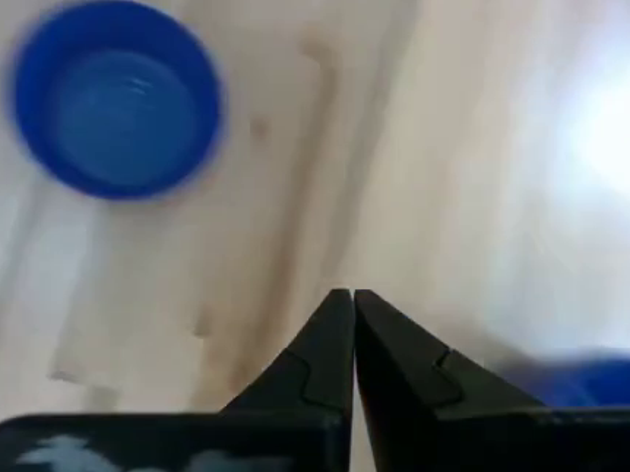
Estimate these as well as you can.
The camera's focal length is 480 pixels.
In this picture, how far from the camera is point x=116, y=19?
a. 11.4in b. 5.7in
a. 11.4in
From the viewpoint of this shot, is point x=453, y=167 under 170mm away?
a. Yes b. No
b. No
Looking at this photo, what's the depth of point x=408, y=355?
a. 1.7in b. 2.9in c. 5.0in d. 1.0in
b. 2.9in
